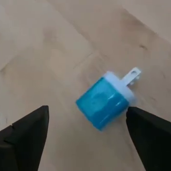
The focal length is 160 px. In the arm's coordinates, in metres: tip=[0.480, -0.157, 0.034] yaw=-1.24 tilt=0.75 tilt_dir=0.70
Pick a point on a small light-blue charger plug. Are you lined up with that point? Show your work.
Small light-blue charger plug: at (101, 104)
Going straight down, the gripper lands at: (87, 112)
Error right in the image ≈ 0.011 m
Error up in the image ≈ 0.002 m
Image right, in the arm's axes = (cos(yaw), sin(yaw)) = (cos(-1.24), sin(-1.24)) = (0.325, -0.946)
Image up, in the arm's axes = (-sin(yaw), cos(yaw)) = (0.946, 0.325)
Move = error right × image right + error up × image up = 0.011 × (0.325, -0.946) + 0.002 × (0.946, 0.325) = (0.005, -0.010) m
Goal = tip + move = (0.480, -0.157) + (0.005, -0.010) = (0.485, -0.167) m
Length of the move = √(0.005² + (-0.010)²) = 0.011 m
Lined up (within 0.02 m)? 0.011 < 0.02, so yes
